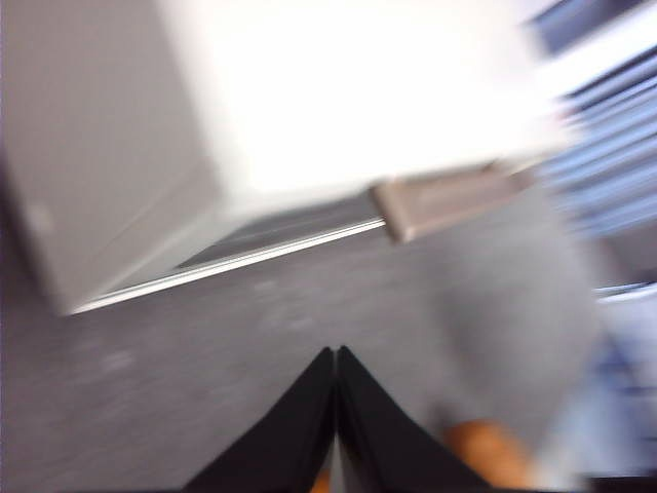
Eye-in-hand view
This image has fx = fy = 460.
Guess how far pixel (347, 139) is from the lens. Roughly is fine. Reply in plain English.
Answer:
The range from the camera to pixel (347, 139) is 0.16 metres.
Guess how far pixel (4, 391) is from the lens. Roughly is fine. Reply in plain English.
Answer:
The range from the camera to pixel (4, 391) is 0.24 metres.
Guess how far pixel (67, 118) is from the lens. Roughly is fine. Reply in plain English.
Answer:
The range from the camera to pixel (67, 118) is 0.17 metres.
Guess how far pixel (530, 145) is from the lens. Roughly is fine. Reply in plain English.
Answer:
The range from the camera to pixel (530, 145) is 0.29 metres.
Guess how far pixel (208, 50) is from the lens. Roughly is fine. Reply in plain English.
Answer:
The range from the camera to pixel (208, 50) is 0.13 metres.
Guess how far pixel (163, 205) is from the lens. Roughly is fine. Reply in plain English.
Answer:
The range from the camera to pixel (163, 205) is 0.14 metres.
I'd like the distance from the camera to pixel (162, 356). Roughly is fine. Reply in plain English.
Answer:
The distance from the camera to pixel (162, 356) is 0.30 metres.
